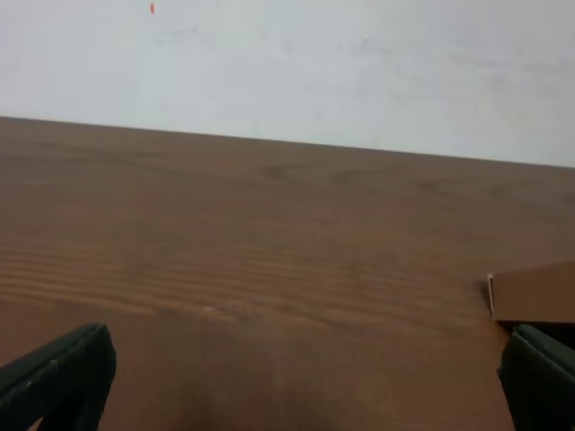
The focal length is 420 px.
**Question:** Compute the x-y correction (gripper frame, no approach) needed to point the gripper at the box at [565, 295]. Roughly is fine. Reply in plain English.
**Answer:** The alignment correction needed for the box at [565, 295] in gripper coordinates is 17 centimetres right and 10 centimetres down.

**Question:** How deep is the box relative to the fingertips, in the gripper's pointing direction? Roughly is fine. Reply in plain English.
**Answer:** For the fingertips to be even with the box, the arm must advance 14 centimetres.

